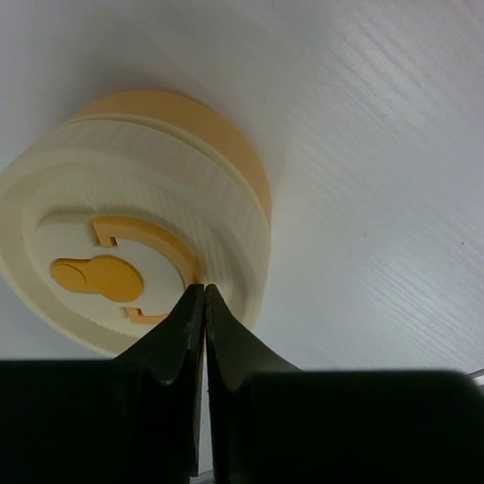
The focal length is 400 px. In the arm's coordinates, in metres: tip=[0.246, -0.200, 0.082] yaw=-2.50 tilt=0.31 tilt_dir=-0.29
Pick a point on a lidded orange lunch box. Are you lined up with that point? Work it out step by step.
Lidded orange lunch box: at (89, 177)
Spot straight below the gripper: (228, 204)
Error right in the image ≈ -0.038 m
Error up in the image ≈ 0.044 m
Image right, in the arm's axes = (cos(yaw), sin(yaw)) = (cos(-2.50), sin(-2.50)) = (-0.801, -0.598)
Image up, in the arm's axes = (-sin(yaw), cos(yaw)) = (0.598, -0.801)
Move = error right × image right + error up × image up = -0.038 × (-0.801, -0.598) + 0.044 × (0.598, -0.801) = (0.057, -0.013) m
New position = tip + move = (0.246, -0.200) + (0.057, -0.013) = (0.303, -0.213) m
Distance to move = √(0.057² + (-0.013)²) = 0.058 m
Lined up (within 0.02 m)? 0.058 ≥ 0.02, so no
